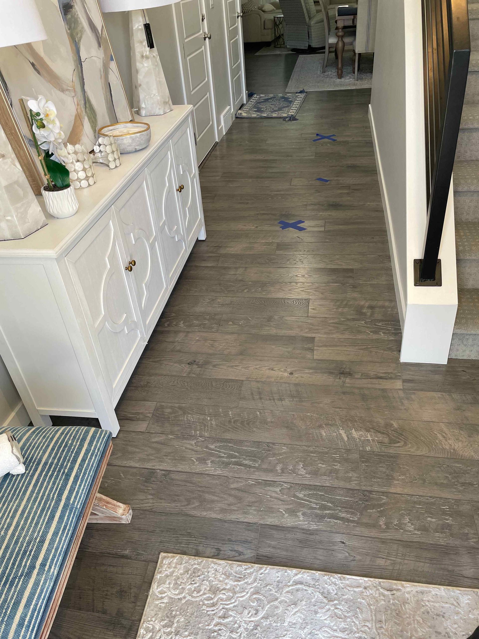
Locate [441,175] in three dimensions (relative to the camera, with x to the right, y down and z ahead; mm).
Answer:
(693, -493, 1681)

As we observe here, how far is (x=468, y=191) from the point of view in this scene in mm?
2254

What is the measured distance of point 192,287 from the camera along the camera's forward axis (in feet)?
9.12

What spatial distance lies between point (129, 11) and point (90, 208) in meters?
1.59

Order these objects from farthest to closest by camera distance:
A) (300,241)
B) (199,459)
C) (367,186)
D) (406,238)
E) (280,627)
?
(367,186) > (300,241) > (406,238) > (199,459) > (280,627)

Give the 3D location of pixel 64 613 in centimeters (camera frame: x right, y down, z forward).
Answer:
(-50, 84, 141)

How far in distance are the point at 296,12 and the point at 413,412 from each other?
752cm

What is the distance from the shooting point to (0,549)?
1104 mm

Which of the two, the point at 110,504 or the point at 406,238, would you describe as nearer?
the point at 110,504

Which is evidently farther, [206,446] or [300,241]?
[300,241]

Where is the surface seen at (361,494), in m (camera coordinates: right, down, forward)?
(0.41, 0.58, 1.64)

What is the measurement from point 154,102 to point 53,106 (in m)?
1.11

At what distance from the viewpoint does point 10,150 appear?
1.47 meters

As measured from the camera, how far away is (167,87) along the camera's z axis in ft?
8.54

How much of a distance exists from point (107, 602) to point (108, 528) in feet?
0.80

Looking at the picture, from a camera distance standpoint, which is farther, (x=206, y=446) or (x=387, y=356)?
(x=387, y=356)

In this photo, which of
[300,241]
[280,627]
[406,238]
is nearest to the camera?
[280,627]

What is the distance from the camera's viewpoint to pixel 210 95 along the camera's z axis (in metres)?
4.63

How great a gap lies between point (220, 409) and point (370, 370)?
2.20 feet

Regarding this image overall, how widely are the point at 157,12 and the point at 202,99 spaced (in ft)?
3.28

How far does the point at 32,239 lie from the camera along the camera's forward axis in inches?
59.7

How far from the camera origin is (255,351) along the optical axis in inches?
89.7

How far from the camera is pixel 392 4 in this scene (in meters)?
3.05
